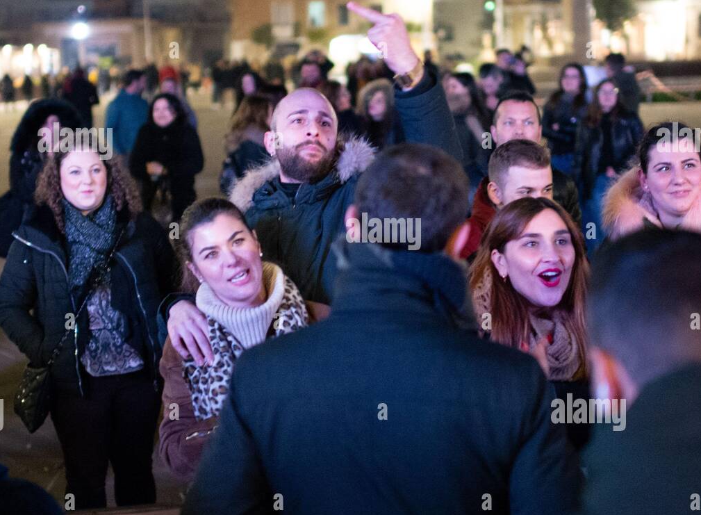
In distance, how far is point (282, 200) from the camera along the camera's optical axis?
14.0 ft

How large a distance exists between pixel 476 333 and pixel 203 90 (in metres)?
58.2

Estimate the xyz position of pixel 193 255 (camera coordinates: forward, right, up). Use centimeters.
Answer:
(358, -49, 1)

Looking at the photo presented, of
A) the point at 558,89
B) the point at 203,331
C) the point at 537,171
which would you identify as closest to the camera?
the point at 203,331

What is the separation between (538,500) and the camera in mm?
2150

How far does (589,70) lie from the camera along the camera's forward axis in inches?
666

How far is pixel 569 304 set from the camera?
3734 millimetres

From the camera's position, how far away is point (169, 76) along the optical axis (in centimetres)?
1701

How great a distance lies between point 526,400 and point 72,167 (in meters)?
2.72

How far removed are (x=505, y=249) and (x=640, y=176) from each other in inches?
40.3

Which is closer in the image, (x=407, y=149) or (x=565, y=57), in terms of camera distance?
(x=407, y=149)

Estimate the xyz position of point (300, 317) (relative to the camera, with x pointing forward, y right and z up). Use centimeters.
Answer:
(343, -15, -18)

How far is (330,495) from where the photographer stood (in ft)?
7.32

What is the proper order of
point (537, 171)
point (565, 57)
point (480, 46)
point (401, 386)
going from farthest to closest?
point (480, 46) → point (565, 57) → point (537, 171) → point (401, 386)

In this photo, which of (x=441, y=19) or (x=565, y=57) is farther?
(x=441, y=19)

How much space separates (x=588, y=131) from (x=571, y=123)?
1.56 meters

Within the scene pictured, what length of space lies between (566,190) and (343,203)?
1.83m

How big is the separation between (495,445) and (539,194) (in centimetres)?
258

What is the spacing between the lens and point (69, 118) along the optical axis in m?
6.32

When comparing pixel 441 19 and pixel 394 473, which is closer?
pixel 394 473

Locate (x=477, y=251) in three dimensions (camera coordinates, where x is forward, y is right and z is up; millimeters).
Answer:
(4149, 465, 23)

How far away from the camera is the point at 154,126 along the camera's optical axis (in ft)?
33.4

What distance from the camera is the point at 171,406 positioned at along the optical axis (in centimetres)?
337
